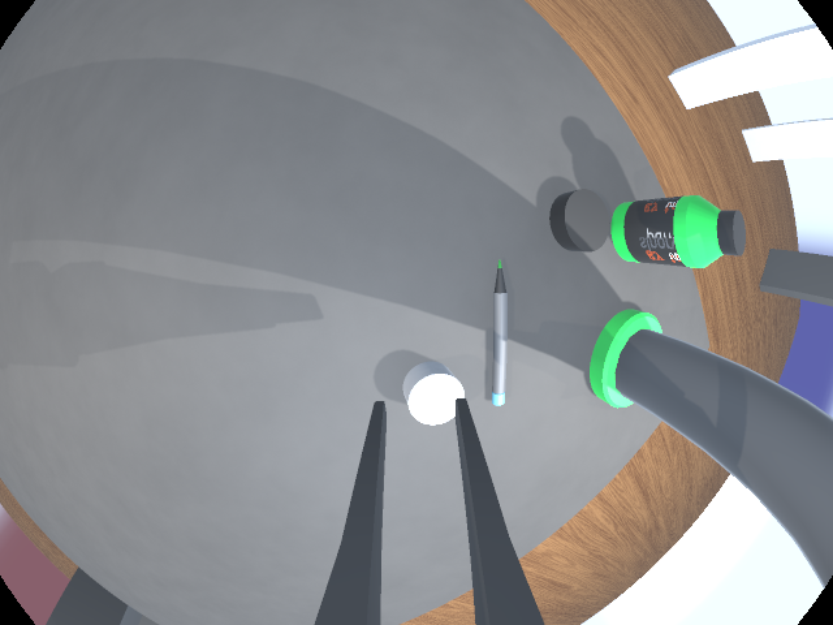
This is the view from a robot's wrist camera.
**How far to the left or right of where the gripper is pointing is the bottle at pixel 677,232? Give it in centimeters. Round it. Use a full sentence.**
To be in line with the bottle at pixel 677,232, the fingertips should slide 17 centimeters right.

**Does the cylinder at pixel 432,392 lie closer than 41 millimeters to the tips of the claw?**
No

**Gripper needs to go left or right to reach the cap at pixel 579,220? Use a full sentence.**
Relative to my fingers, the cap at pixel 579,220 is on my right.

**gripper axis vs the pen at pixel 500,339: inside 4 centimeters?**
No

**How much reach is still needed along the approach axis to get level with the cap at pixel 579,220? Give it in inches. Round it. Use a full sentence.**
In the gripper's forward direction, the gap from the tips to the cap at pixel 579,220 measures 4 inches.

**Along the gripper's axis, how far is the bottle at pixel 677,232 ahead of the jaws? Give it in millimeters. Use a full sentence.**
Along the tool axis, the bottle at pixel 677,232 sits beyond the tool tip by 64 millimeters.

